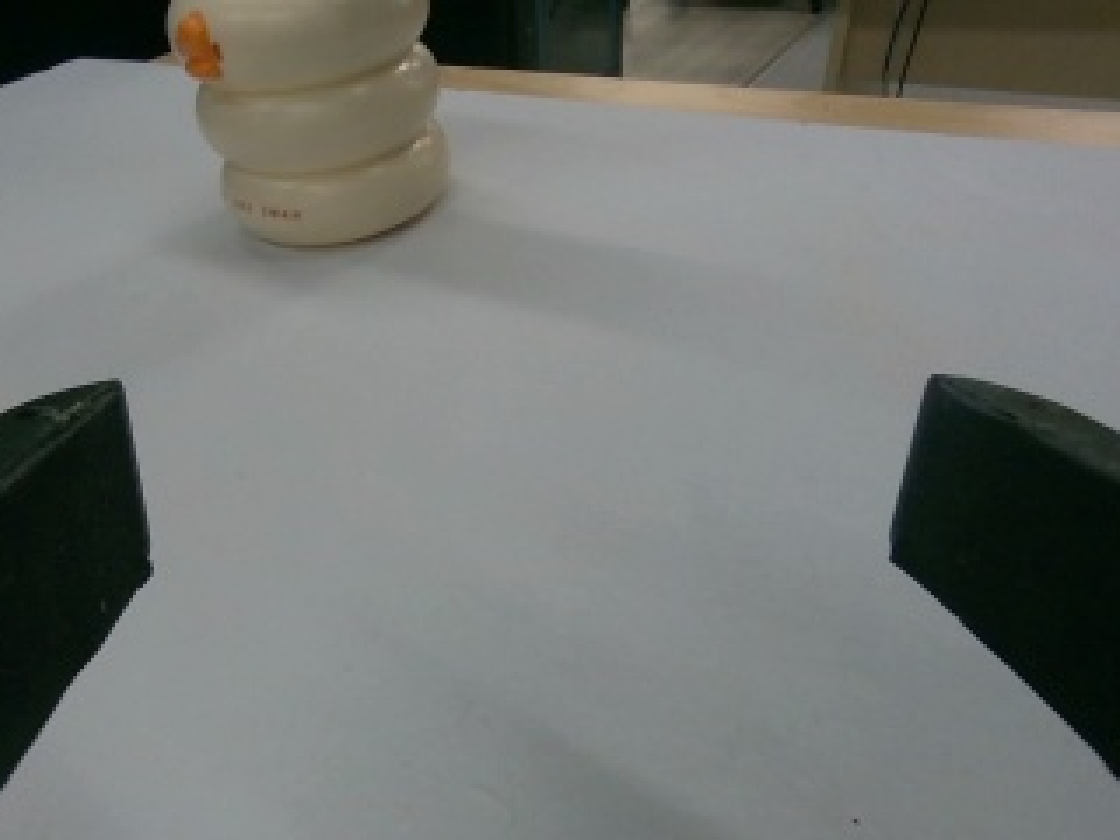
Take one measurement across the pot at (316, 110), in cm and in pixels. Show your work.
Physical span ~ 9.6 cm
Opposite edges: (197, 122), (435, 122)
Span in pixels = 435 - 197 = 238 px
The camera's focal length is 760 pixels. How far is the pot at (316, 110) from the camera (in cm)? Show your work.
Depth = focal length * physical span / span in pixels = 760 * 9.6 / 238 = 30.7 cm
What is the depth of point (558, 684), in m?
0.160
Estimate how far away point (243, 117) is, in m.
0.291
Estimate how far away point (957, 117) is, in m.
0.397
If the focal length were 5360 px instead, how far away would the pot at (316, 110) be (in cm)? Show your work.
Depth = focal length * physical span / span in pixels = 5360 * 9.6 / 238 = 216.2 cm
